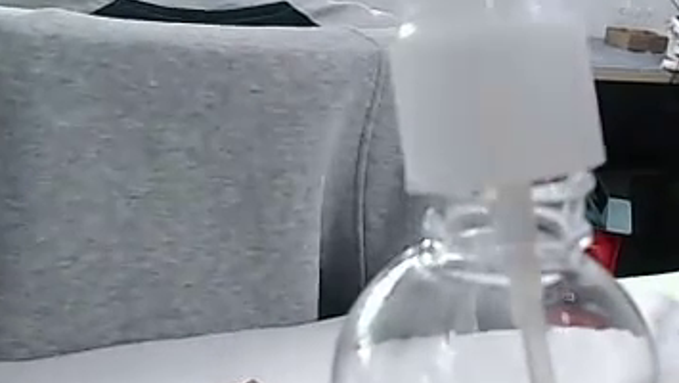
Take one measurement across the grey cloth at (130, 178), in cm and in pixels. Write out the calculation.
Real size ~ 17.0 cm
Endpoints: (130, 22), (130, 339)
Apparent size = 339 - 22 = 317 px
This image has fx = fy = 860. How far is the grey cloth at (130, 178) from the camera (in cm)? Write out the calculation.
Depth = focal length * real size / apparent size = 860 * 17.0 / 317 = 46.1 cm
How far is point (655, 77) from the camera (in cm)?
223.2
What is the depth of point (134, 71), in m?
0.432
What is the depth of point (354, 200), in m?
0.554
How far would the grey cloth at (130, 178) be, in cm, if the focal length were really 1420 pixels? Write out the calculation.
Depth = focal length * real size / apparent size = 1420 * 17.0 / 317 = 76.2 cm
